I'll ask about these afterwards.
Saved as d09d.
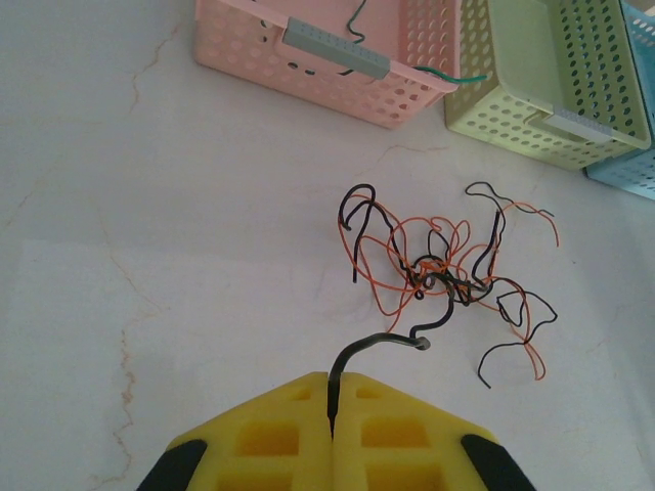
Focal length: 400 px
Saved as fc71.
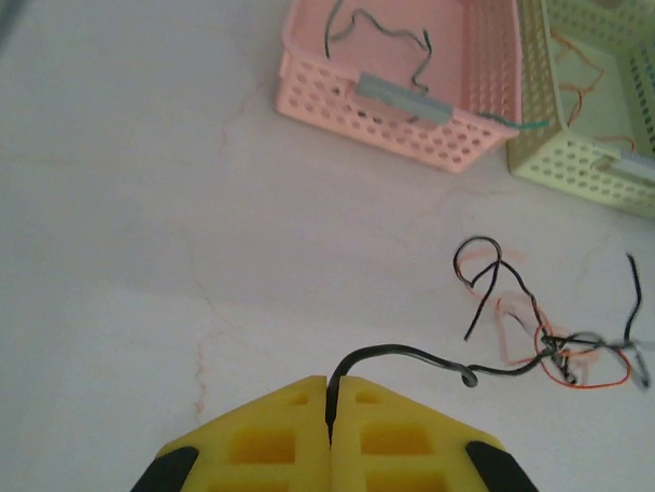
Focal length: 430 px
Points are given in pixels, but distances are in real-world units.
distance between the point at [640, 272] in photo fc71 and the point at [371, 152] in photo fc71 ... 0.313 meters
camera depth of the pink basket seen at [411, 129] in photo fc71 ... 0.364 meters
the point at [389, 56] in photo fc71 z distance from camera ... 0.452 meters
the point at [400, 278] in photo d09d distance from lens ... 0.344 meters
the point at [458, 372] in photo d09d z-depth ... 0.340 meters
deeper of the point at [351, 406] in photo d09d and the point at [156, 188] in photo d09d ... The point at [156, 188] in photo d09d
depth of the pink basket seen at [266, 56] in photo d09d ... 0.302 meters
